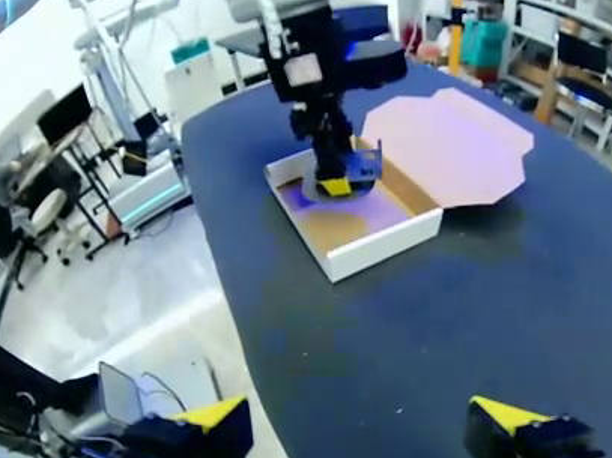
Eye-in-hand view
Q: Point (429, 87) nearer to the lens than point (508, 440)?
A: No.
Q: how far past point (289, 274) is point (127, 132), depth-wise
A: 130.4 centimetres.
Q: Let me know the depth of point (465, 96).
A: 41.5 centimetres.
